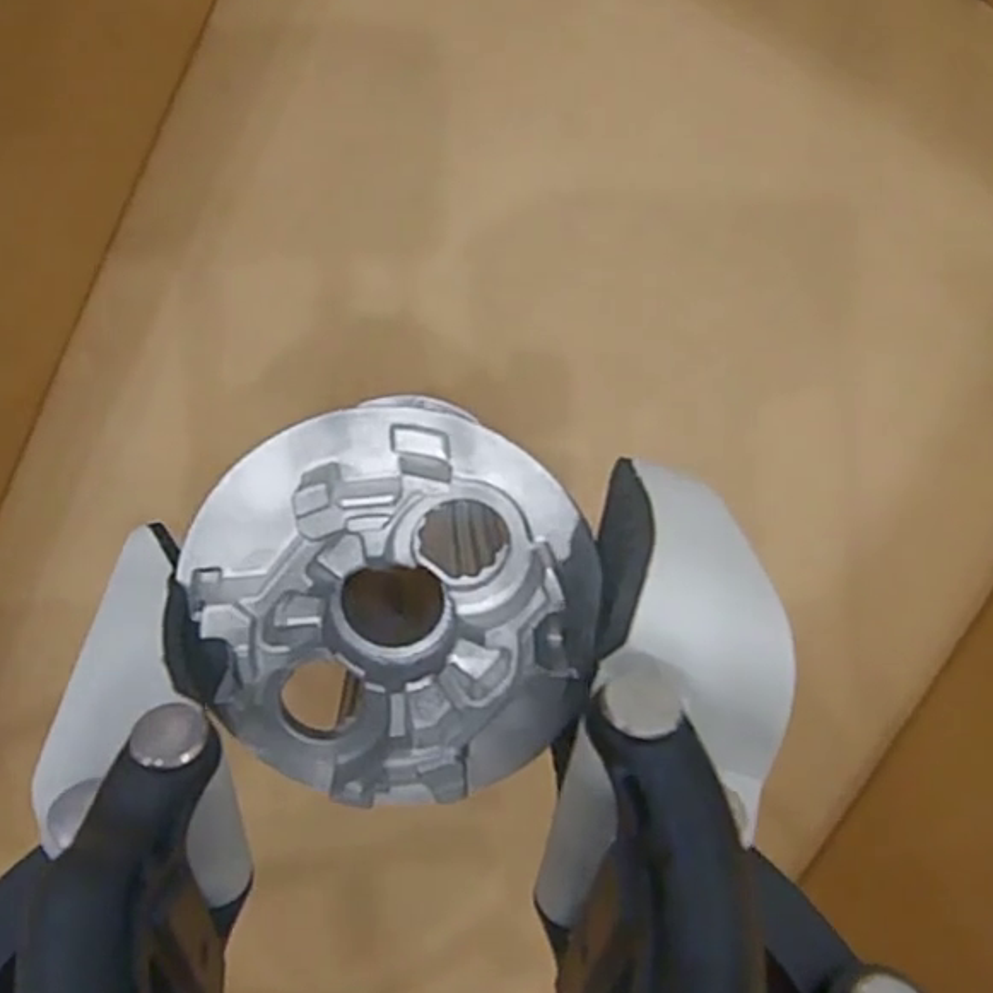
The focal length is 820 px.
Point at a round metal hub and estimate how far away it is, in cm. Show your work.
Pixel: (387, 544)
Endpoints: (344, 410), (452, 800)
Apparent span = √((452 − 344)² + (800 − 410)²) = 405 px
Actual span ≈ 5.4 cm
Distance = focal length × actual span ÷ apparent span = 820 × 5.4 ÷ 405 = 10.9 cm
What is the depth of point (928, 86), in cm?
16.0
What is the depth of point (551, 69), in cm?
15.9
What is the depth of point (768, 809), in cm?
18.9
